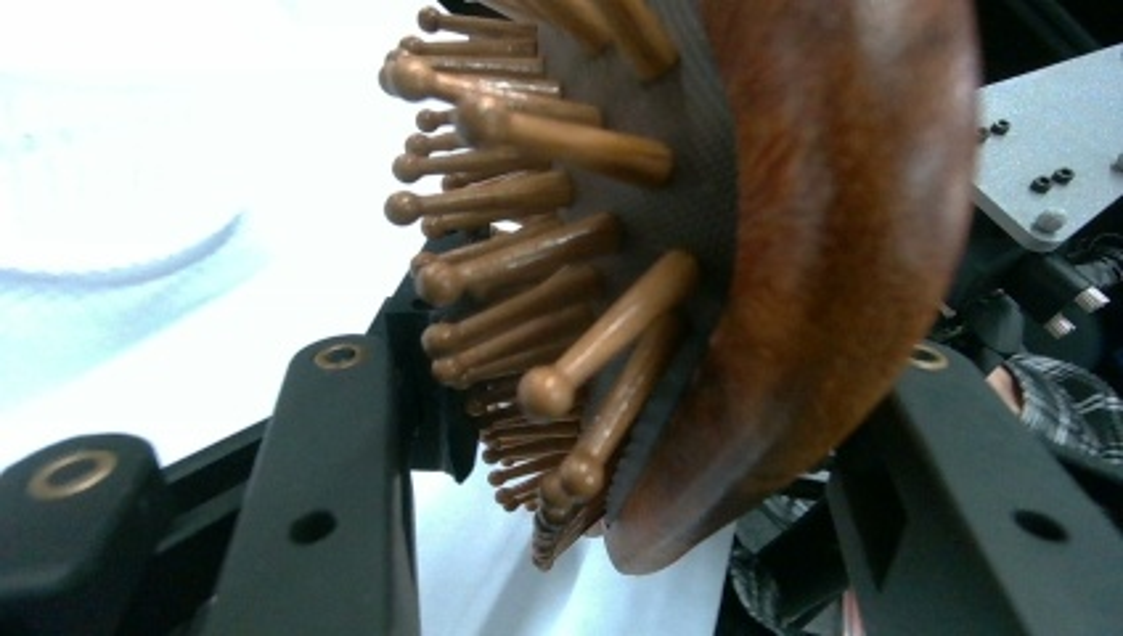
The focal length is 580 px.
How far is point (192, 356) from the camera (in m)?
0.214
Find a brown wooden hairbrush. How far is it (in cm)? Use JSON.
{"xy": [801, 125], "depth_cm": 4.6}
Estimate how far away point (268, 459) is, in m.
0.064
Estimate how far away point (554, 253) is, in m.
0.078
